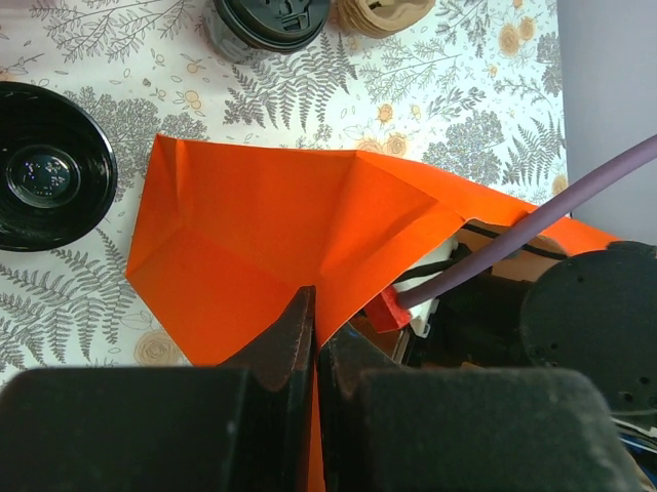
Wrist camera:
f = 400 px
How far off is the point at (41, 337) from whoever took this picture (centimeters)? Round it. The camera is 32 centimeters from the point at (41, 337).
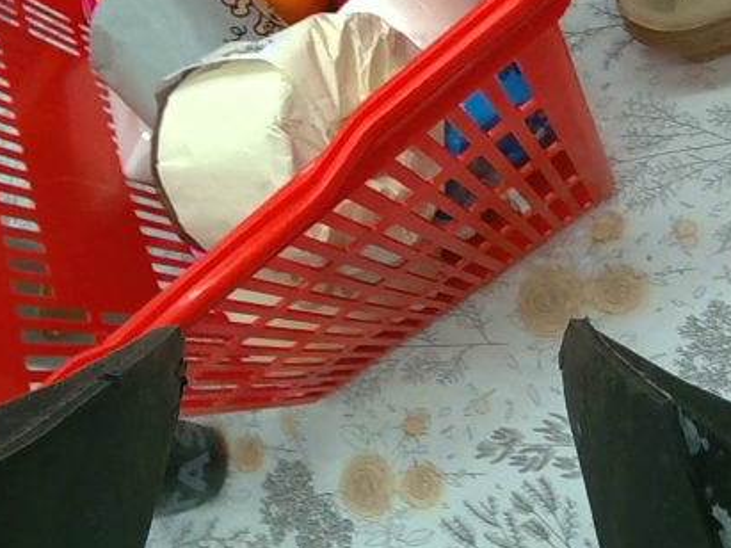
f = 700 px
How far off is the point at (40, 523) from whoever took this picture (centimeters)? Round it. The camera is 9 centimeters from the point at (40, 523).
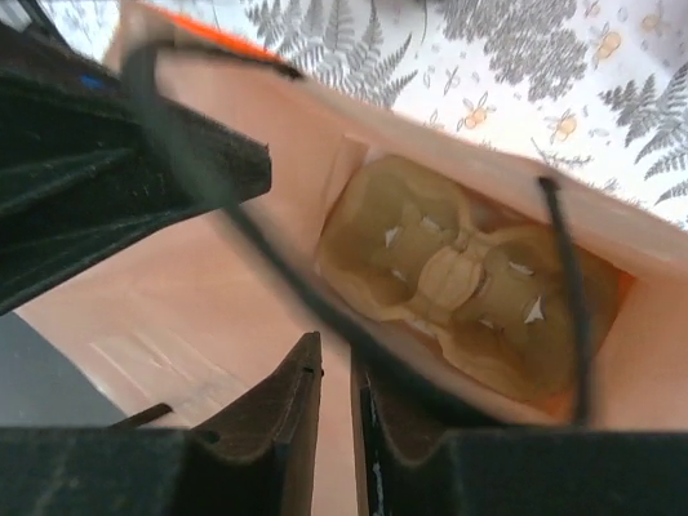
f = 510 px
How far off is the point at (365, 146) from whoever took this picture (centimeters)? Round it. The camera is 38 centimeters from the point at (365, 146).
